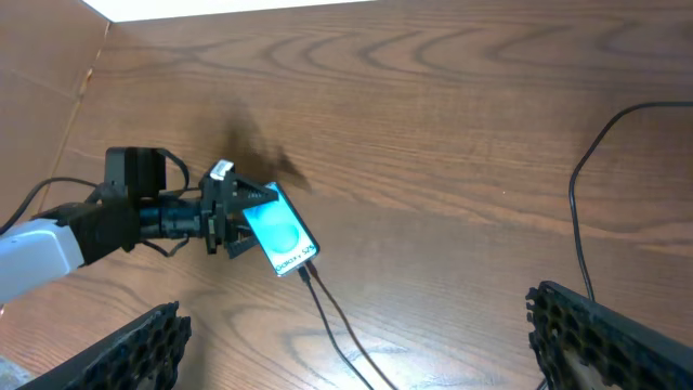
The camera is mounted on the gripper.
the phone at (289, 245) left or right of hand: left
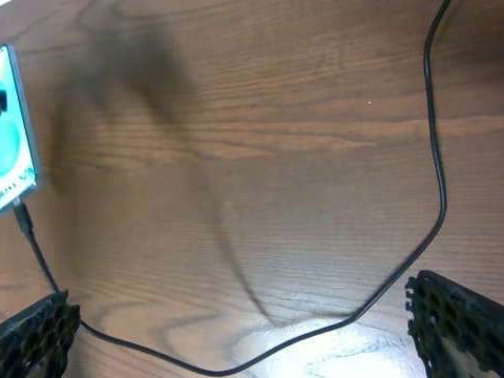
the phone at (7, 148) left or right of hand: left
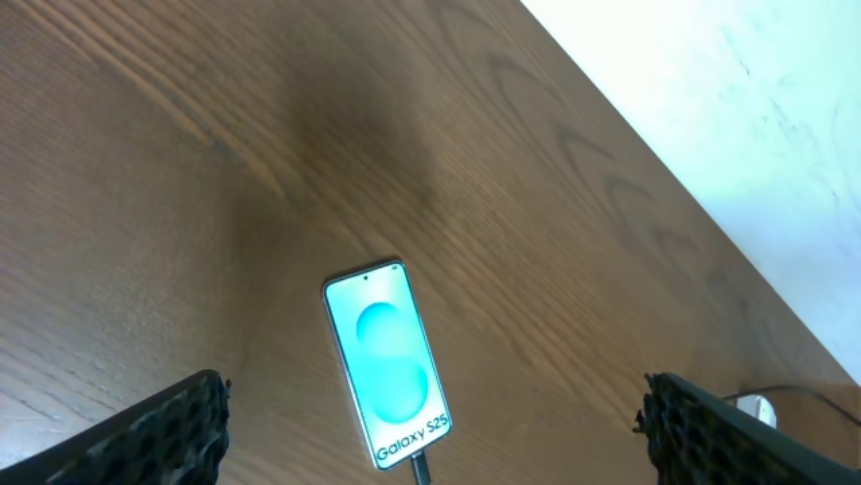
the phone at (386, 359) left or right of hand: left
